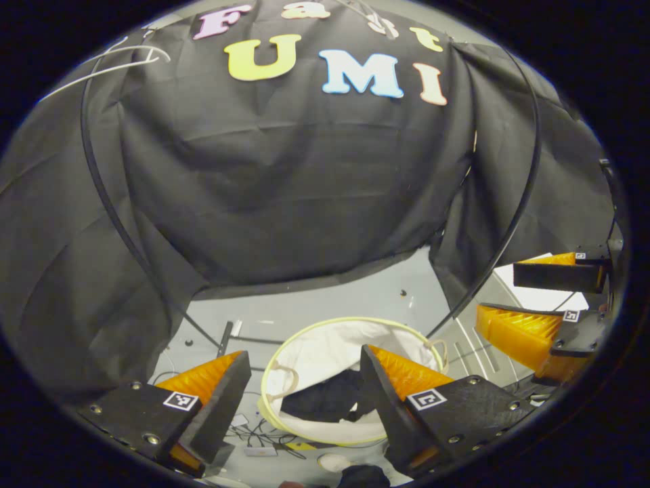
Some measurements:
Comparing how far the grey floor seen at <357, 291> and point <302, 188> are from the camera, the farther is the grey floor seen at <357, 291>.
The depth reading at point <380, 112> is 70 centimetres.
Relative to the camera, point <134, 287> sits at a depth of 67 centimetres.
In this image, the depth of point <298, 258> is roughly 112 centimetres.
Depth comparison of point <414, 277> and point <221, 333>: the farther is point <414, 277>.
